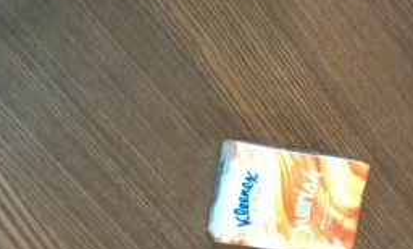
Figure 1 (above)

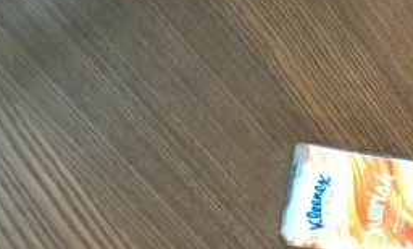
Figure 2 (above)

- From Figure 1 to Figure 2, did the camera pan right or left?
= left
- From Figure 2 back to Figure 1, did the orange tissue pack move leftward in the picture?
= yes
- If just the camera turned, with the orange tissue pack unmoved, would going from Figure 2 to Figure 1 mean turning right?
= yes
